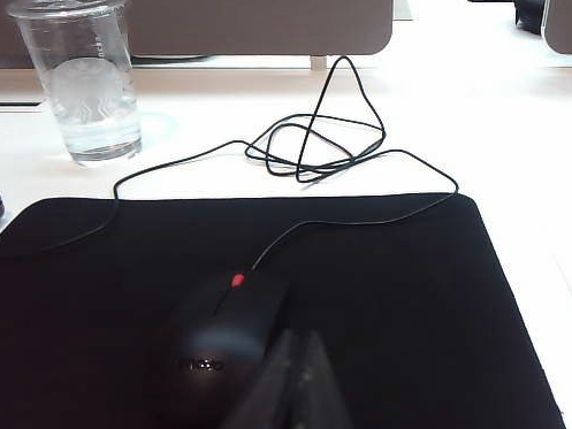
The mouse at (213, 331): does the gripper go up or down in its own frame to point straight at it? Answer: down
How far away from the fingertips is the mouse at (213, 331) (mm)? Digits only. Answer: 189
